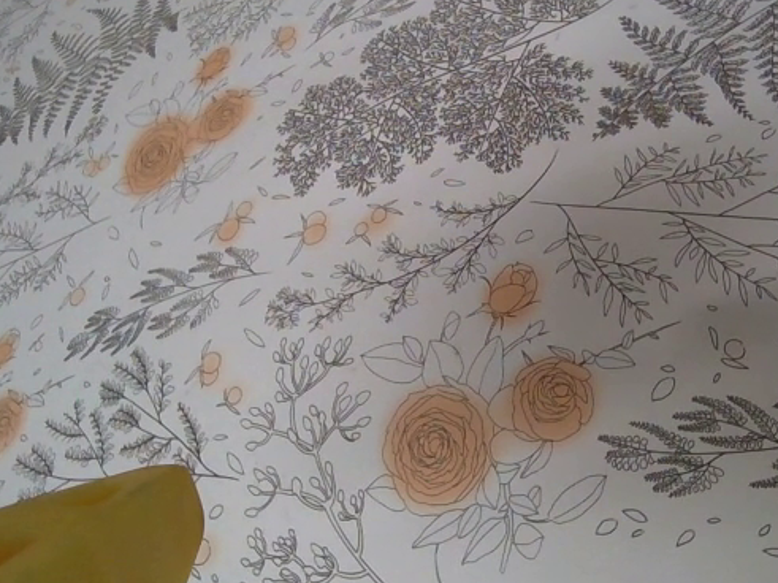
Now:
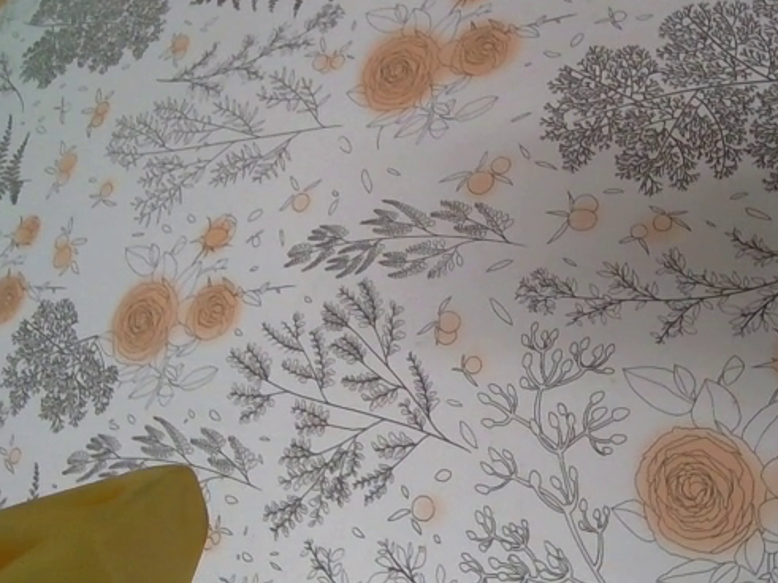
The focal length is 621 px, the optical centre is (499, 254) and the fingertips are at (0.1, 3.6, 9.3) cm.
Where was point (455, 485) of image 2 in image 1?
[227, 517]
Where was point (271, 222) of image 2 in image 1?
[51, 323]
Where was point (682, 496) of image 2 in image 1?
[423, 456]
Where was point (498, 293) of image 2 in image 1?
[250, 322]
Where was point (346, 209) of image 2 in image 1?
[116, 290]
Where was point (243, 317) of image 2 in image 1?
[28, 421]
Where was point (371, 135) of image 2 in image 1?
[135, 217]
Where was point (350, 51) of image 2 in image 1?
[114, 151]
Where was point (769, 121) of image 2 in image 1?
[453, 103]
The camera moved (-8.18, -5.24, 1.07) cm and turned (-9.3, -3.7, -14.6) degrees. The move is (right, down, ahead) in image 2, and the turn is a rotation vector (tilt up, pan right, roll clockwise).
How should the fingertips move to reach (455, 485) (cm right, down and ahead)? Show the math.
Match in image 1: (227, 517)
Lens distortion: small
With the camera's turn undone = (227, 517) rotated by (9.3, 3.7, 14.6) degrees = (243, 335)
Shift in x = 243 - 455 = -212 px
Pixels from centre = 243 - 499 = -256 px
Depth = (focal length * move right - pixels from centre * move ahead) / shift = (621 * (-8.18) - (-256) * 1.07) / (-212) = (-5079.78 - (-273.92)) / (-212) = -4805.86 / (-212) = 22.7 cm
Right of the camera = (x - centre x) * depth / focal length = (455 - 499) * 22.7 / 621 = -1.6 cm
Down from the camera = (y - centre y) * depth / focal length = (485 - 254) * 22.7 / 621 = 8.4 cm
Offset = (right, down, depth) - fingertips = (-1.6, 8.4, 22.7) - (0.1, 3.6, 9.3) = (-1.7, 4.8, 13.4) cm
If I closed now, would that point be between the fingertips? no
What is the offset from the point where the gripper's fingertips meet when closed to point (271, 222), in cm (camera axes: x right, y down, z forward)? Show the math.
Match in image 1: (51, 323)
Lens distortion: small
With the camera's turn undone = (51, 323) rotated by (9.3, 3.7, 14.6) degrees = (115, 116)
Shift in x = 115 - 271 = -156 px
Pixels from centre = 115 - 499 = -384 px
Depth = (focal length * move right - pixels from centre * move ahead) / shift = (621 * (-8.18) - (-384) * 1.07) / (-156) = (-5079.78 - (-410.88)) / (-156) = -4668.9 / (-156) = 29.9 cm
Right of the camera = (x - centre x) * depth / focal length = (271 - 499) * 29.9 / 621 = -11.0 cm
Down from the camera = (y - centre y) * depth / focal length = (222 - 254) * 29.9 / 621 = -1.5 cm
Offset = (right, down, depth) - fingertips = (-11.0, -1.5, 29.9) - (0.1, 3.6, 9.3) = (-11.1, -5.1, 20.6) cm
If I closed now, would that point be between the fingertips? no
